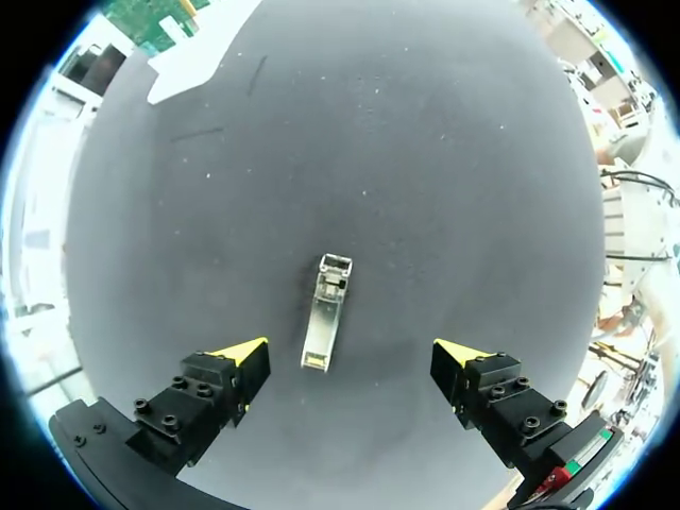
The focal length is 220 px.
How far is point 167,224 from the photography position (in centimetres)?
10.8

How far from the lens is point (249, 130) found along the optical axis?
0.107 m

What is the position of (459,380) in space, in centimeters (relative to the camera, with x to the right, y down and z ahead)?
(4.4, 4.8, 7.2)

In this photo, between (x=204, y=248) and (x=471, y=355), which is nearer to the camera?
(x=471, y=355)

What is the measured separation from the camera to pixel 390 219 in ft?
0.346

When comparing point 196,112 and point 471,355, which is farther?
point 196,112

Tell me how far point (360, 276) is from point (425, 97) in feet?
0.372

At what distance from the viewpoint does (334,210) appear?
0.347ft

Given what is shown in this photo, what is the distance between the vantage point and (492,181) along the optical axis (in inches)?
4.10

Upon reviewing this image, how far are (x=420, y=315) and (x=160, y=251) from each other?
0.162 metres

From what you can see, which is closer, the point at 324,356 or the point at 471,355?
the point at 471,355

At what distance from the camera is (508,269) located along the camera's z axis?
10.5 cm

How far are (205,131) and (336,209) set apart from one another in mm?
108

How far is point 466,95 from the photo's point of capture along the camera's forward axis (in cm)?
10.2

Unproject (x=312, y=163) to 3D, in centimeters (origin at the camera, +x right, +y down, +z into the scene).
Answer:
(-1.9, -4.9, 10.5)

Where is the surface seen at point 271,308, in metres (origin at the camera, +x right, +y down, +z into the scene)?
(-0.040, 0.024, 0.107)

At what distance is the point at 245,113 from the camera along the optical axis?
0.350ft

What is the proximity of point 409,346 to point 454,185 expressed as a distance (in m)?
0.088

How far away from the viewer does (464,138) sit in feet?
0.340

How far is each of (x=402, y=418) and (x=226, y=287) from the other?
129mm

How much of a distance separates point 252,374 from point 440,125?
0.525 feet
